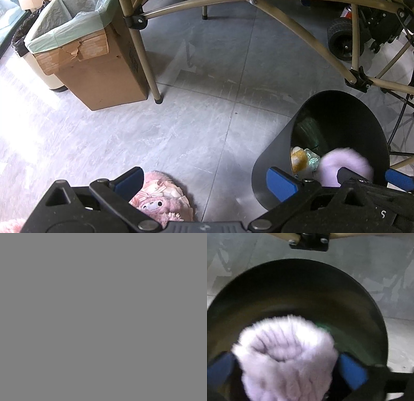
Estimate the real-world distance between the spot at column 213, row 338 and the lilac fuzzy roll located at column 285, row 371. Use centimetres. Approximately 15 cm.
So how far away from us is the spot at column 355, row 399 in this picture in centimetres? Approximately 7 cm.
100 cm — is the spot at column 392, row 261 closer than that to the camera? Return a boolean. True
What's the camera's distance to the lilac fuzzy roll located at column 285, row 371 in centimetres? Approximately 10 cm.
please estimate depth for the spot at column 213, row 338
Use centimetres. Approximately 22 cm.
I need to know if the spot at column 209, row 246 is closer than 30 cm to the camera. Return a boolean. False
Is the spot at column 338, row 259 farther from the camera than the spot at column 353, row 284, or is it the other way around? The spot at column 338, row 259.
